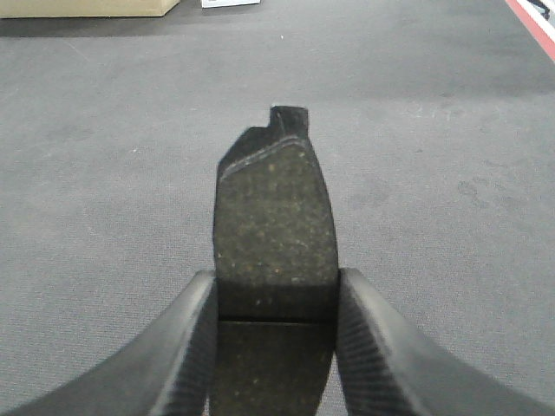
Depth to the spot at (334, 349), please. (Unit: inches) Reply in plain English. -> Approximately 5.0 in.
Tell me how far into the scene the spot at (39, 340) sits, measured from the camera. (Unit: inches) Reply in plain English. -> It's 14.4 in away.
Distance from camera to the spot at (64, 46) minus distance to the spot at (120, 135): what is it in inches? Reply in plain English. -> The spot at (64, 46) sits 11.4 in further back.
